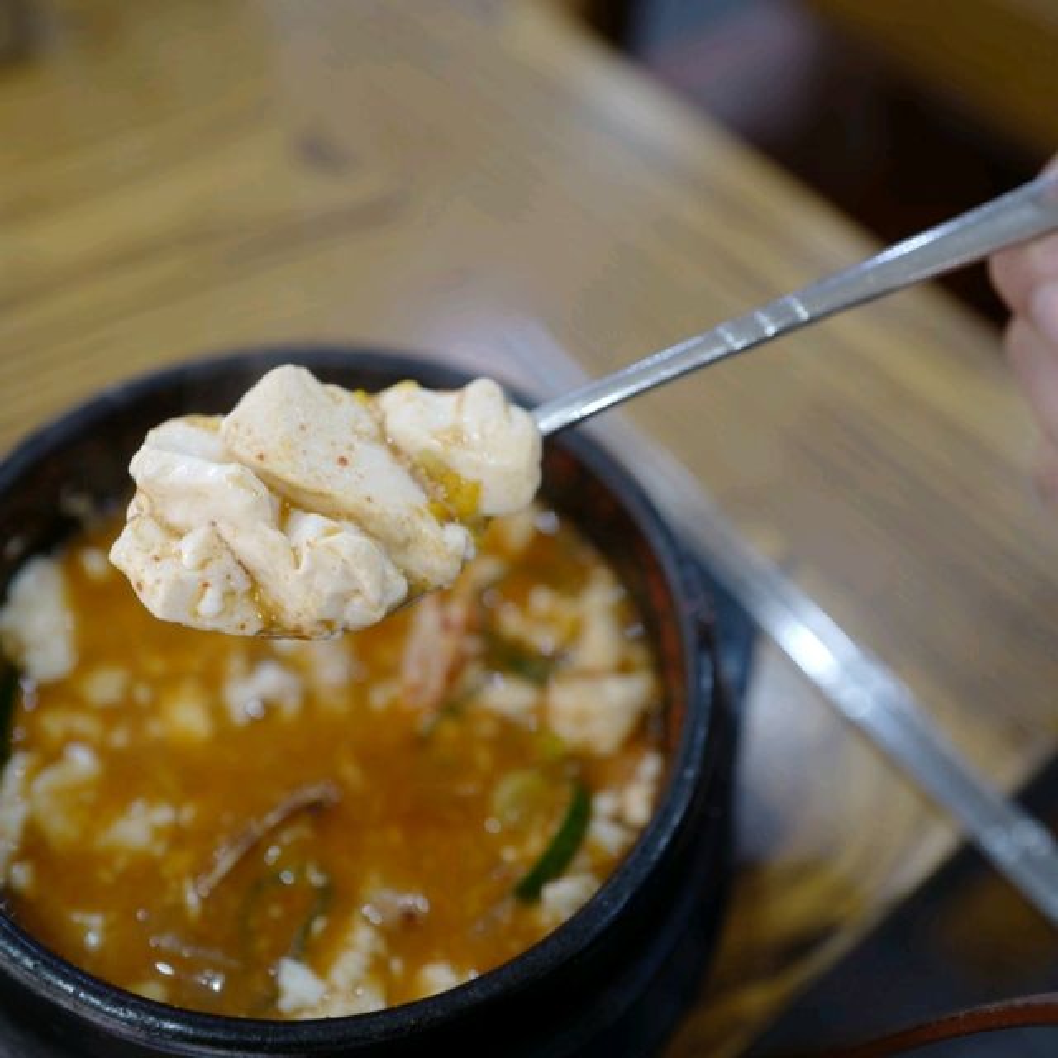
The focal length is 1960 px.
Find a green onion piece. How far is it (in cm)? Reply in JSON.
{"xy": [557, 847], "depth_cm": 34.0}
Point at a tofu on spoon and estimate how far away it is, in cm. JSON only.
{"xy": [319, 501], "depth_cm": 29.4}
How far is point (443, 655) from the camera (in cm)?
36.2
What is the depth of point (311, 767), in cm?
35.1
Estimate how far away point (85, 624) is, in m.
0.365
